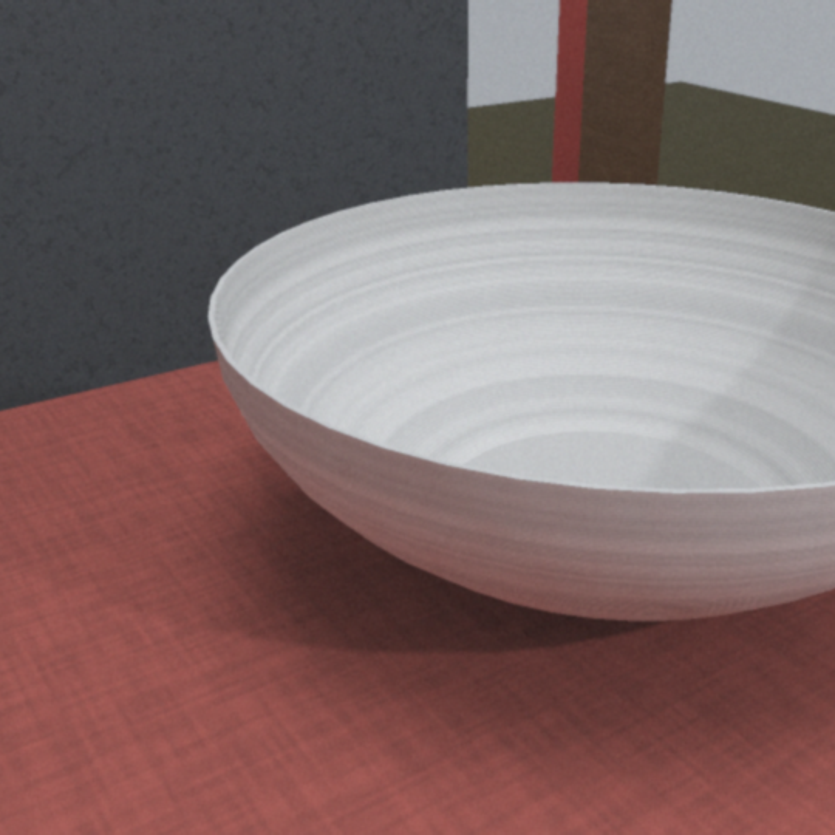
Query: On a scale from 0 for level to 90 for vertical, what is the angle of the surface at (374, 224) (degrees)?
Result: 84
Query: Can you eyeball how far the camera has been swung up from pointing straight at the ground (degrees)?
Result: 63
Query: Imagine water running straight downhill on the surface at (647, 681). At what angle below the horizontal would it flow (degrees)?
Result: 0
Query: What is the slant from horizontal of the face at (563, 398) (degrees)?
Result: 33
